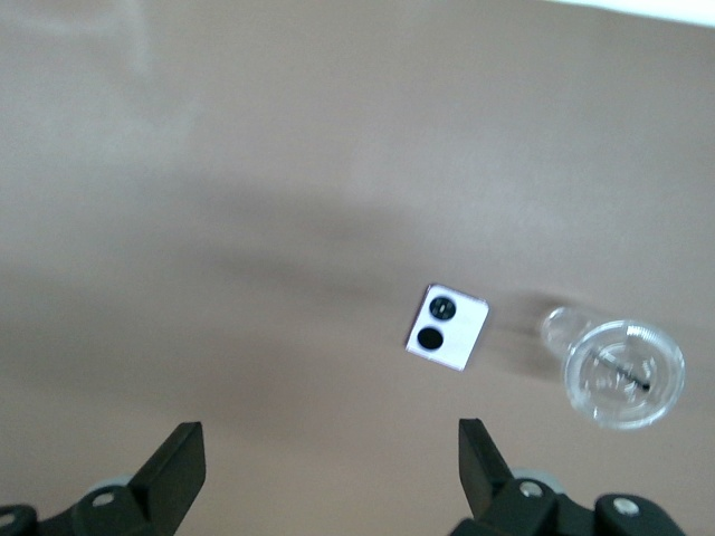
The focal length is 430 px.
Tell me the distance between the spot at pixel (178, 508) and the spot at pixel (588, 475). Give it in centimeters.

55 cm.

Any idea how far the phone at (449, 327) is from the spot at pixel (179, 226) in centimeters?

36 cm.

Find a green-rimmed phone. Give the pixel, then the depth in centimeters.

No green-rimmed phone in view, so I can't say.

